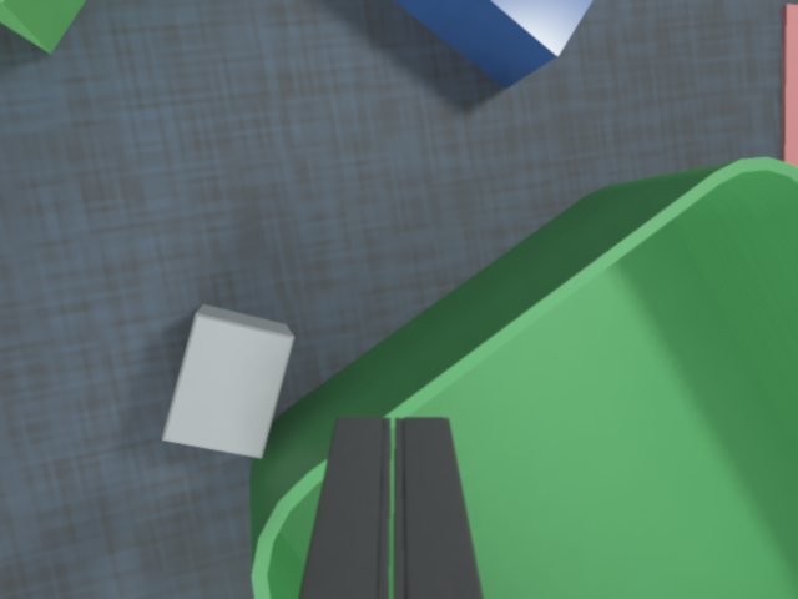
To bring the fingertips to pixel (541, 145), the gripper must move 5.5 cm right, 1.7 cm up and 15.2 cm forward.
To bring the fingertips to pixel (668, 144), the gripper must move 10.9 cm right, 1.4 cm up and 16.6 cm forward.
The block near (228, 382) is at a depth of 17.3 cm.
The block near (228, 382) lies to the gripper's left.
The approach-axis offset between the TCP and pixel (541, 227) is 13.9 cm.
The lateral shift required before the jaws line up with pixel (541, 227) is 5.6 cm right.
